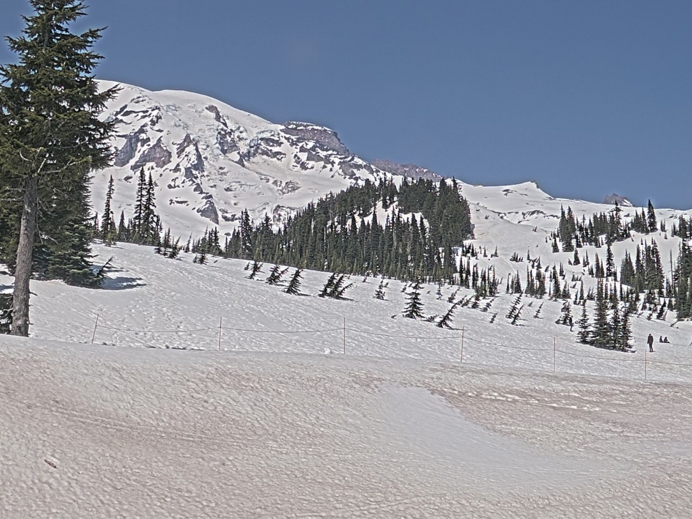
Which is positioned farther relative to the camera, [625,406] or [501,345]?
[501,345]

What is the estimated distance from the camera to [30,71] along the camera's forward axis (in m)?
22.4

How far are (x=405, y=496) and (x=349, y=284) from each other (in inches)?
2365

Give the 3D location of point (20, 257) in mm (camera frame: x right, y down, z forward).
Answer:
(-9284, -48, 21198)

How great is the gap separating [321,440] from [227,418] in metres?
1.76

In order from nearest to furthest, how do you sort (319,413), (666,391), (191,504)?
(191,504) → (319,413) → (666,391)

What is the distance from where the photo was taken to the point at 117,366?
14343 millimetres

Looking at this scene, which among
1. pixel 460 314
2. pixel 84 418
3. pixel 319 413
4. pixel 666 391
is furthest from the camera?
pixel 460 314

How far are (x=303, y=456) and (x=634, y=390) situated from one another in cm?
1360

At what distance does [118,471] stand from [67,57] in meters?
16.8

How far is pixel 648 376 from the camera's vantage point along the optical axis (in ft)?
118

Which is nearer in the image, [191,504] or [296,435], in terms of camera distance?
[191,504]

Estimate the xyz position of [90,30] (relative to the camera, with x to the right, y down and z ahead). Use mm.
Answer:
(-7875, -7085, 22732)

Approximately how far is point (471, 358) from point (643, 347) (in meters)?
23.8

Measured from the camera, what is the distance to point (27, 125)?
72.1 ft

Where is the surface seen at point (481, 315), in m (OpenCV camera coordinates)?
(11.48, 4.73, 60.77)

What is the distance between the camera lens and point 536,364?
3541 cm

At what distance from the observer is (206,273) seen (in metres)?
58.1

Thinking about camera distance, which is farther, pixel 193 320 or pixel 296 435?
pixel 193 320

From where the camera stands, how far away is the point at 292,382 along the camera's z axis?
15552mm

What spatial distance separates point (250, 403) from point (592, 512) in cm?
662

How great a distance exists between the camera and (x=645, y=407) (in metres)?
19.5

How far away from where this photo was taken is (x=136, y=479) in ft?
31.3
